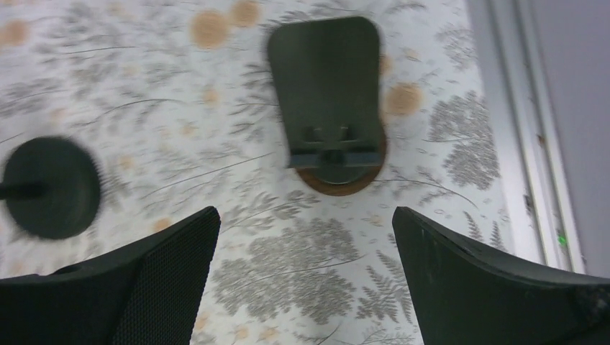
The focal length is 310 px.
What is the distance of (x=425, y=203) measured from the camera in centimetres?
29.1

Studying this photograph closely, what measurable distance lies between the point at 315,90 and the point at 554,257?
269 mm

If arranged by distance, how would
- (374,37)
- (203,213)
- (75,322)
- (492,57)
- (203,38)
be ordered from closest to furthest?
(75,322) → (203,213) → (374,37) → (492,57) → (203,38)

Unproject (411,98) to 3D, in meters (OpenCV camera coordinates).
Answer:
(0.096, -0.073, 0.289)

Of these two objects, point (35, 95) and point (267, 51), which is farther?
point (35, 95)

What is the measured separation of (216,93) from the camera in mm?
312

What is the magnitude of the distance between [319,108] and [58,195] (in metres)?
0.296

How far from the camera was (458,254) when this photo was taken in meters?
0.087

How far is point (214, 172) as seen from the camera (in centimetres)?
31.5

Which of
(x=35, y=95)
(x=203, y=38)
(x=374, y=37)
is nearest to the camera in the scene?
(x=374, y=37)

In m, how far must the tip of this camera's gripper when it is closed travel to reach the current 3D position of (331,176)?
0.142

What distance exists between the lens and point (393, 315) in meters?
0.298

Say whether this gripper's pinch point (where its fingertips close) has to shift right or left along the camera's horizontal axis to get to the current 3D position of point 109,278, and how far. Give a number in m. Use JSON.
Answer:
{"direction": "left", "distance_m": 0.044}

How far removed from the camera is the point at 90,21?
1.070 ft

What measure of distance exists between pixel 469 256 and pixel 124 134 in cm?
34.5

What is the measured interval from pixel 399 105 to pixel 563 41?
155 millimetres

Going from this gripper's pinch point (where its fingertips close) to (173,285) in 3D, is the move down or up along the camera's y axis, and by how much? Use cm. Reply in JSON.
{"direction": "down", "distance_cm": 1.7}

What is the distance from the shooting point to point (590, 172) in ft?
0.897

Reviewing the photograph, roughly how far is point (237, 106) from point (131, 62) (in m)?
0.125

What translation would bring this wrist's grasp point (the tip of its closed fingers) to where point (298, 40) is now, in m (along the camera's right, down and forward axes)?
(-0.004, -0.093, 0.021)

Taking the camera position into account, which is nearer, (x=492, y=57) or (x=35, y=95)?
(x=492, y=57)

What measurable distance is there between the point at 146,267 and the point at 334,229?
0.231 meters

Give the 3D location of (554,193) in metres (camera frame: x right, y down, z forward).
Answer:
(0.224, 0.016, 0.279)

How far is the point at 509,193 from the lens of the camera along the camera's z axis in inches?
11.12

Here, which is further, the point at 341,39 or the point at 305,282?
the point at 305,282

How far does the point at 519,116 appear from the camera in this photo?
28.0cm

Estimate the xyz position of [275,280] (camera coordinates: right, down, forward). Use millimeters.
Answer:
(-33, 105, 311)
